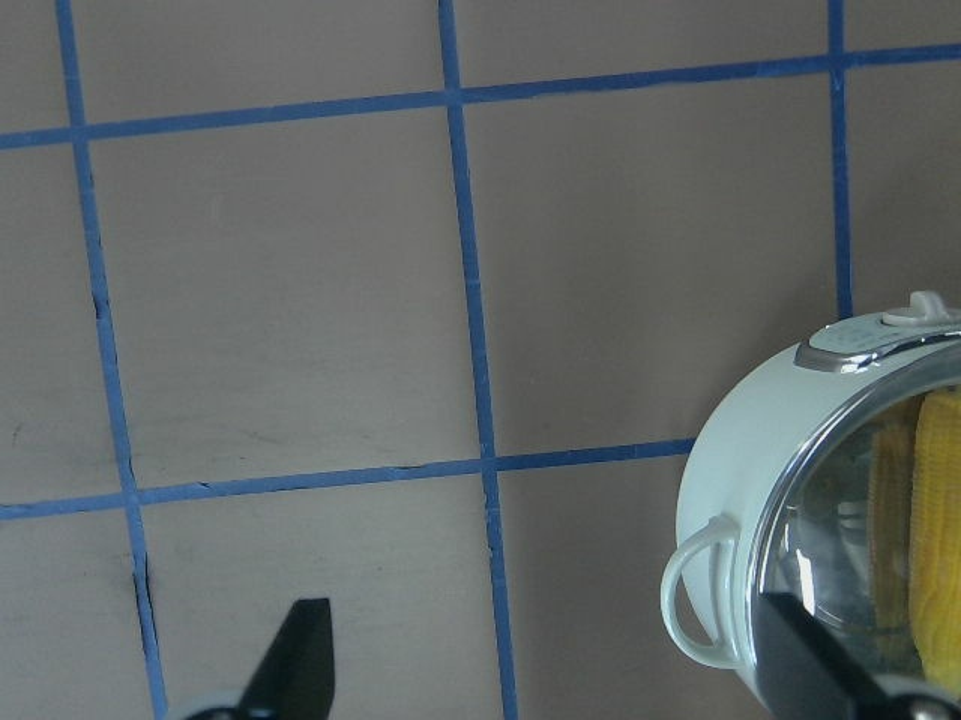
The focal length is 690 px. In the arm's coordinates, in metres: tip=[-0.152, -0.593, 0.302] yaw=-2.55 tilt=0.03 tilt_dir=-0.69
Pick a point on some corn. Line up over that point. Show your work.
Corn: at (936, 498)
Where the gripper would land: (507, 412)
Offset right in the image ≈ 0.235 m
Offset up in the image ≈ -0.040 m
Image right, in the arm's axes = (cos(yaw), sin(yaw)) = (cos(-2.55), sin(-2.55)) = (-0.830, -0.558)
Image up, in the arm's axes = (-sin(yaw), cos(yaw)) = (0.558, -0.830)
Move = offset right × image right + offset up × image up = 0.235 × (-0.830, -0.558) + (-0.040) × (0.558, -0.830) = (-0.217, -0.098) m
Target = tip + move = (-0.152, -0.593) + (-0.217, -0.098) = (-0.369, -0.691) m
Distance to move = √((-0.217)² + (-0.098)²) = 0.238 m
Lined up already (within 0.02 m)? 0.238 ≥ 0.02, so no
